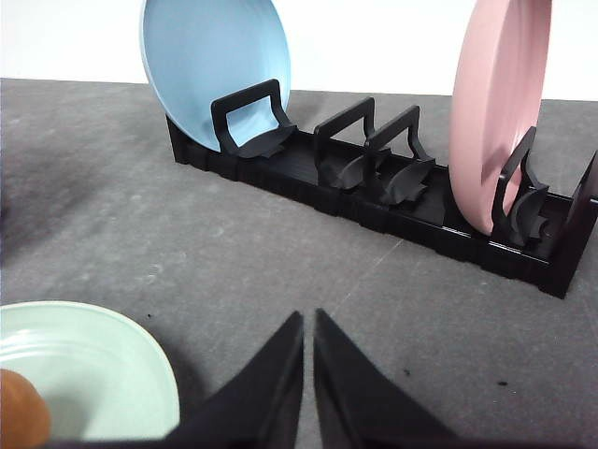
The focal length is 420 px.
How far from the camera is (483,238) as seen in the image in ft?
1.028

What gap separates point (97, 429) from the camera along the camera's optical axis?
0.214 meters

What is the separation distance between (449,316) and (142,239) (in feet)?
0.818

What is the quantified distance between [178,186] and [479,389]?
328 millimetres

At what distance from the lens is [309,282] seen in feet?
1.018

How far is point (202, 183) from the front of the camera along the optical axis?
0.439 m

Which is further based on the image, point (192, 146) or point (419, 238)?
point (192, 146)

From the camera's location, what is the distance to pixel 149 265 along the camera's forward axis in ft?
1.077

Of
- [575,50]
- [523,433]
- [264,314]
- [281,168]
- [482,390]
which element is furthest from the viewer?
[575,50]

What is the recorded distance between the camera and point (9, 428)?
17.6cm

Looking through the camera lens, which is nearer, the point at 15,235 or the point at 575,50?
the point at 15,235

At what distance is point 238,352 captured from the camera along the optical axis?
0.849 ft

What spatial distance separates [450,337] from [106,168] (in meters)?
0.393

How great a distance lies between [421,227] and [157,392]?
224mm

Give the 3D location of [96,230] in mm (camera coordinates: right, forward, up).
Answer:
(-183, 369, -6)

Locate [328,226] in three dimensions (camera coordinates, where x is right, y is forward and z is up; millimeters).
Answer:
(19, 370, -3)

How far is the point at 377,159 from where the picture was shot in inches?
15.61

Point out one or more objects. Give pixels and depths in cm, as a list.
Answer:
- potato [21, 410]: 18.4 cm
- pink dish [500, 104]: 35.5 cm
